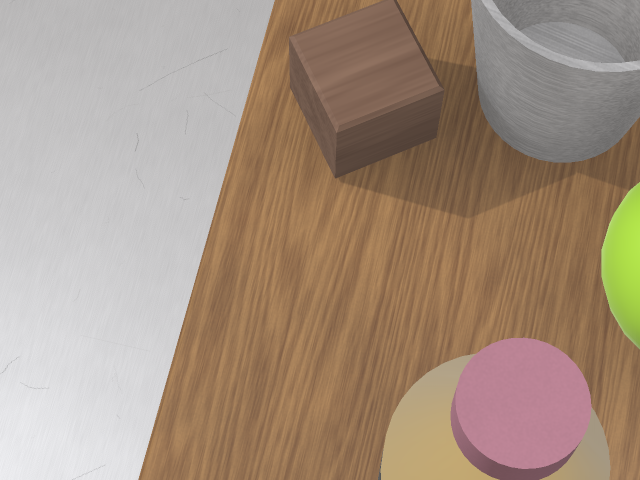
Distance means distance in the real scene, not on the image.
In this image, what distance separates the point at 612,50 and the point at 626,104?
0.239ft

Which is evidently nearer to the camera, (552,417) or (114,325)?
(552,417)

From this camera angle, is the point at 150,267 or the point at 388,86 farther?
the point at 150,267

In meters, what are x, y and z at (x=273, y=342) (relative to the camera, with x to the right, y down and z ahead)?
(-0.016, 0.035, 0.528)

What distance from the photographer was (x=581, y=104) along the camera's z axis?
0.494 metres

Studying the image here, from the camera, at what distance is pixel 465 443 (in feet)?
1.129

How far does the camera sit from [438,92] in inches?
20.54

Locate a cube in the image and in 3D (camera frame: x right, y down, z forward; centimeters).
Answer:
(365, 86), at (1.5, -5.1, 52.1)

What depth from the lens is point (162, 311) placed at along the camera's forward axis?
1.298m

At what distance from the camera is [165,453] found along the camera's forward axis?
0.513 metres

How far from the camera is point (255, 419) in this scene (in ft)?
1.700

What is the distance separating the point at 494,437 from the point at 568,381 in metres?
0.021

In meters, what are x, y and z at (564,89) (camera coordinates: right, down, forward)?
(0.076, -0.047, 0.485)

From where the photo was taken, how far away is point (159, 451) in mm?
514

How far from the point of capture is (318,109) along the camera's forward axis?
52.9 cm

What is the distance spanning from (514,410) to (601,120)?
0.630ft

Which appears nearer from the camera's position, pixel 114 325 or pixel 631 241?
pixel 631 241

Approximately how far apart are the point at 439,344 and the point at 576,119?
8.9 cm
